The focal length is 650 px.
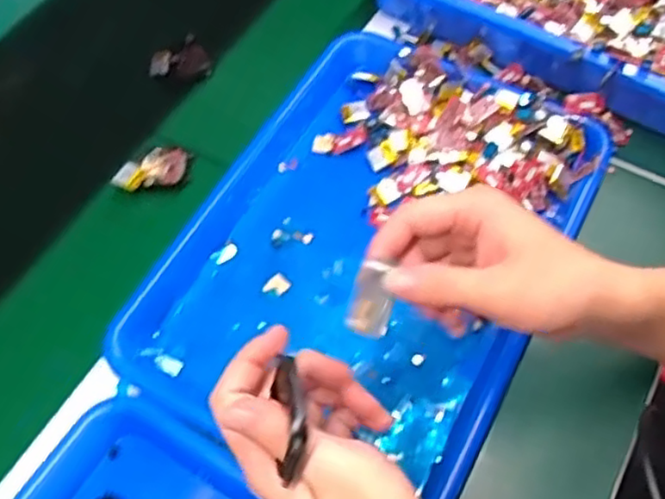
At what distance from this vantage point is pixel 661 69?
46.3 cm

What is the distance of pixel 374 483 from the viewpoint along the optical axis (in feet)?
0.924

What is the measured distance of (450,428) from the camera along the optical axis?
1.358 feet

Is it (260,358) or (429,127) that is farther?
(429,127)

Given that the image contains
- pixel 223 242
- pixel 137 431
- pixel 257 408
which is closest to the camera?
pixel 257 408

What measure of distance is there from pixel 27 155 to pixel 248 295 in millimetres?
864

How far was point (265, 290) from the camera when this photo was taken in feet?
1.561

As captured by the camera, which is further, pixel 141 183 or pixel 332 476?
pixel 141 183

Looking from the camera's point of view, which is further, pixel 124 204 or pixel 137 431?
pixel 124 204

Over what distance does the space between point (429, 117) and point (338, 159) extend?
0.080 meters

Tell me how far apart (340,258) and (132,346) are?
5.92 inches

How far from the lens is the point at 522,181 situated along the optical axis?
0.460m

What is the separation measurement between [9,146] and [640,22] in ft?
3.366

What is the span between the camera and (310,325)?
460 mm

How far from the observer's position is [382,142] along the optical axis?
0.505 metres

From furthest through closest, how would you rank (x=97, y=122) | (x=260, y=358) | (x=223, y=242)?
(x=97, y=122) → (x=223, y=242) → (x=260, y=358)

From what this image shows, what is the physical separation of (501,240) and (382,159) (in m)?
0.198

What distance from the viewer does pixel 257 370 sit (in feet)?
1.049

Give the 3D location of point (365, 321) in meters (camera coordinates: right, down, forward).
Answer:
(0.018, 0.036, 0.328)

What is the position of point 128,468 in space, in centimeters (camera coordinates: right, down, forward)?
(-12.5, 13.6, 43.8)

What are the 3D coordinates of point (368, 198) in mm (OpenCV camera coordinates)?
(29, -40, 496)

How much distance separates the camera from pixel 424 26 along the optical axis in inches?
21.93

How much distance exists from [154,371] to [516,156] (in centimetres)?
29.3
